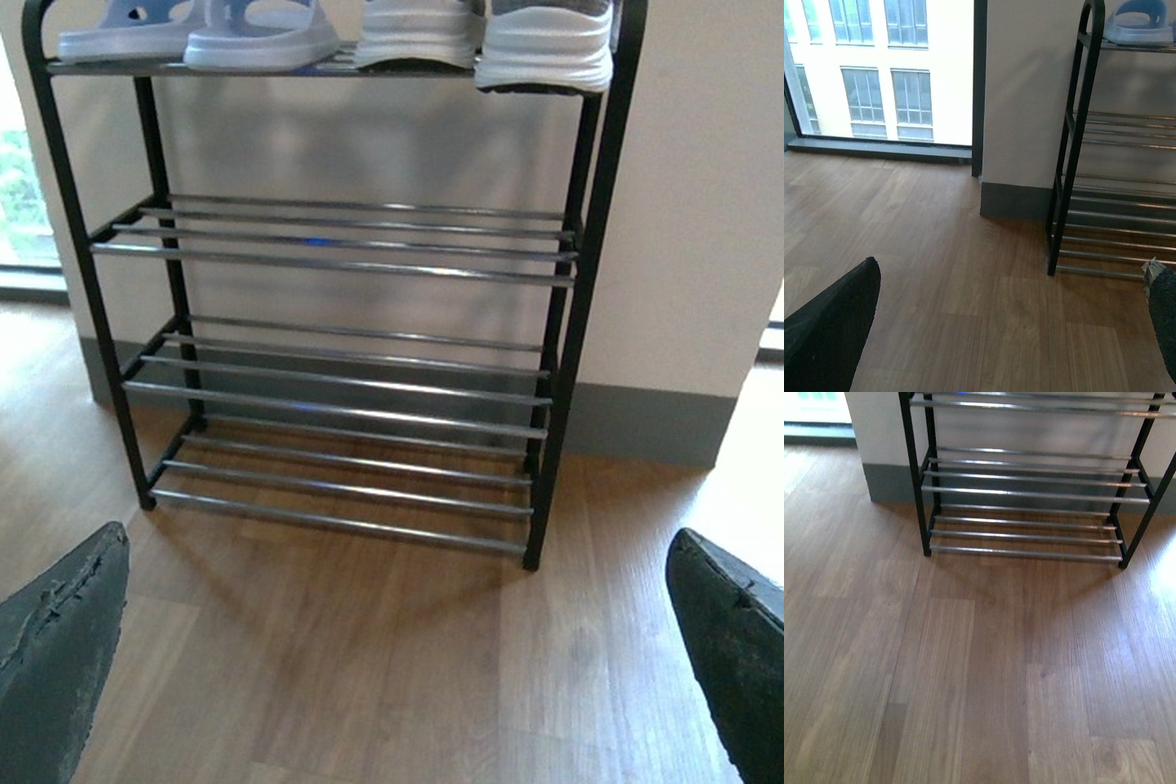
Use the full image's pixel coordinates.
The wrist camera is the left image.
> What's the z-distance of the surface at column 151, row 99 from the camera?
roughly 75.4 centimetres
> From the camera's point of view, which is nearer: the surface at column 506, row 638 or the surface at column 616, row 486?
the surface at column 506, row 638
> Tell me the distance from the viewpoint to the surface at column 202, row 716.
roughly 63.6 centimetres
> The surface at column 140, row 60 is less than 25 centimetres from camera, true? (yes/no)
no
> Is the surface at column 610, row 560 in front of the surface at column 79, row 551, as seen from the camera? (yes/no)
no
